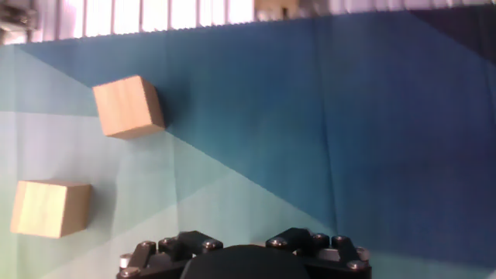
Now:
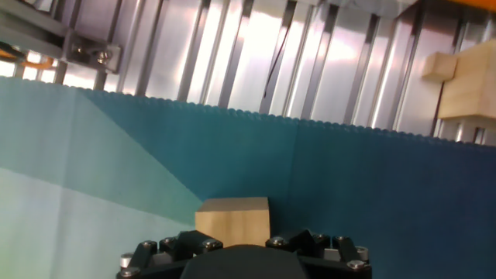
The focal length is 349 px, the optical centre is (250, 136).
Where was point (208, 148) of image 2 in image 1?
[109, 63]
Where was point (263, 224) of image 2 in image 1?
[140, 84]
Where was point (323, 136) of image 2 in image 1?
[185, 37]
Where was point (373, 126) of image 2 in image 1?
[216, 23]
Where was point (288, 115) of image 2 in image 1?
[159, 29]
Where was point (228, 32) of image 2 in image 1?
out of view
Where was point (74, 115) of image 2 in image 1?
[15, 63]
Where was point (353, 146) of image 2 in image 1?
[206, 38]
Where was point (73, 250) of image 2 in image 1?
[29, 154]
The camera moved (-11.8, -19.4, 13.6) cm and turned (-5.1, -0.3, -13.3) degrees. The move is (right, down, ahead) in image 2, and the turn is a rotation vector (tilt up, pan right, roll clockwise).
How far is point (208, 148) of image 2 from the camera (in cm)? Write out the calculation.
Same point in image 1: (109, 63)
Lens distortion: small
With the camera's turn undone = (109, 63) rotated by (5.1, 0.3, 13.3) degrees = (132, -1)
Parallax in y = -1 - 148 = -149 px
Pixels from centre = -1 - 136 = -137 px
Depth = (focal length * move down - pixels from centre * move ahead) / parallax = (349 * (-19.4) - (-137) * 13.6) / (-149) = (-6770.6 - (-1863.2)) / (-149) = -4907.4 / (-149) = 32.9 cm
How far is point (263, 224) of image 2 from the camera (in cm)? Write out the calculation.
Same point in image 1: (140, 84)
Lens distortion: small
With the camera's turn undone = (140, 84) rotated by (5.1, 0.3, 13.3) degrees = (159, 28)
Parallax in y = 28 - 224 = -196 px
Pixels from centre = 28 - 136 = -108 px
Depth = (focal length * move down - pixels from centre * move ahead) / parallax = (349 * (-19.4) - (-108) * 13.6) / (-196) = (-6770.6 - (-1468.8)) / (-196) = -5301.8 / (-196) = 27.1 cm
